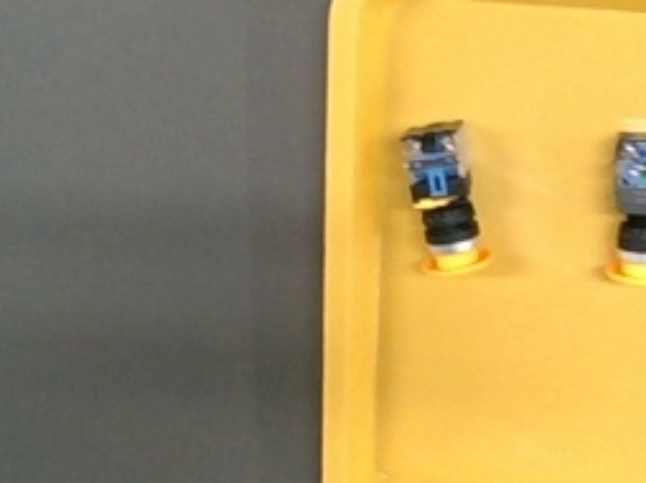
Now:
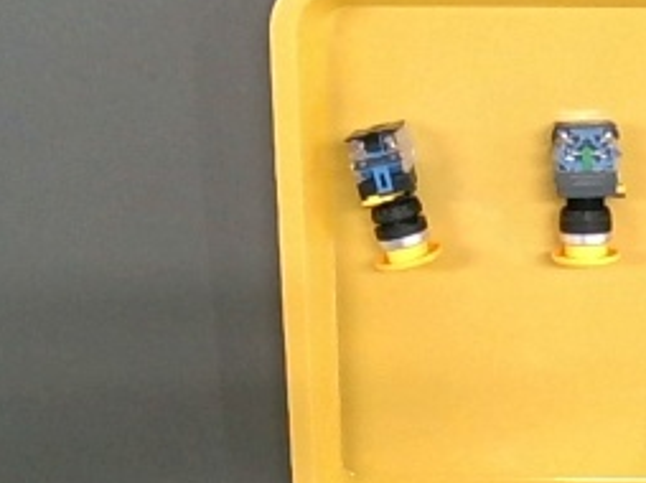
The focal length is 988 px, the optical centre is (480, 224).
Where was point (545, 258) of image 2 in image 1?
[600, 272]
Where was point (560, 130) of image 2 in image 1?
[626, 143]
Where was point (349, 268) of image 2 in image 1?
[395, 269]
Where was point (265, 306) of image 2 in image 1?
[305, 301]
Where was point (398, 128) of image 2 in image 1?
[456, 129]
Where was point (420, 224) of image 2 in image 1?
[473, 231]
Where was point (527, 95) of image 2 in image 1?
[594, 102]
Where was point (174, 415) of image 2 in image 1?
[204, 405]
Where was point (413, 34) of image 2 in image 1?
[478, 30]
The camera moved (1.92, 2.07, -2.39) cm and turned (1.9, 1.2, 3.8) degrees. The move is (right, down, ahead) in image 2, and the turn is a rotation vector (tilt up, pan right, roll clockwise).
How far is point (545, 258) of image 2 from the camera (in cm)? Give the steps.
Same point in image 1: (600, 272)
Lens distortion: small
Without the rotation = (600, 272) rotated by (-1.9, -1.2, -3.8) degrees = (583, 297)
Shift in y = 297 - 258 = 39 px
Pixels from centre = 297 - 224 = 73 px
Depth = (focal length * move down - pixels from centre * move ahead) / shift = (988 * 2.07 - 73 * (-2.39)) / 39 = (2045.16 - (-174.47)) / 39 = 2219.63 / 39 = 56.9 cm
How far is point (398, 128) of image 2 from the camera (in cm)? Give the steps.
Same point in image 1: (456, 129)
Lens distortion: small
Without the rotation = (456, 129) rotated by (-1.9, -1.2, -3.8) degrees = (430, 164)
Shift in y = 164 - 128 = 36 px
Pixels from centre = 164 - 224 = -60 px
Depth = (focal length * move down - pixels from centre * move ahead) / shift = (988 * 2.07 - (-60) * (-2.39)) / 36 = (2045.16 - 143.4) / 36 = 1901.76 / 36 = 52.8 cm
